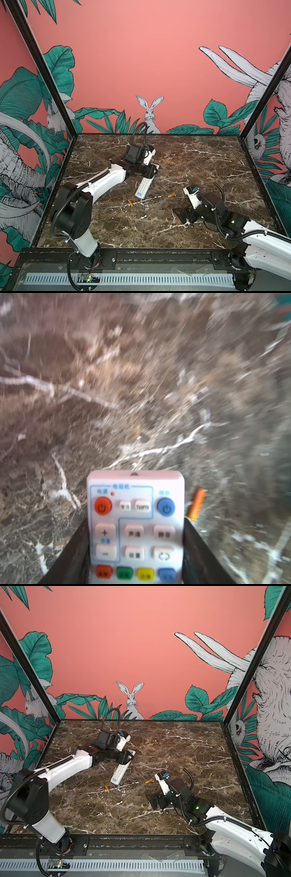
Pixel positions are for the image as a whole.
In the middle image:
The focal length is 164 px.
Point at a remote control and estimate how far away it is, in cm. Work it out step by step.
Pixel: (136, 494)
Opposite edges: (88, 526), (183, 526)
Size in the image = 183 - 88 = 95 px
Actual size ~ 4.6 cm
Distance from the camera = focal length * actual size / size in the image = 164 * 4.6 / 95 = 7.9 cm
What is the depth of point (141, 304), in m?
0.297
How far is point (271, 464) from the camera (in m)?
0.297
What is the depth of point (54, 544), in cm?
18.6
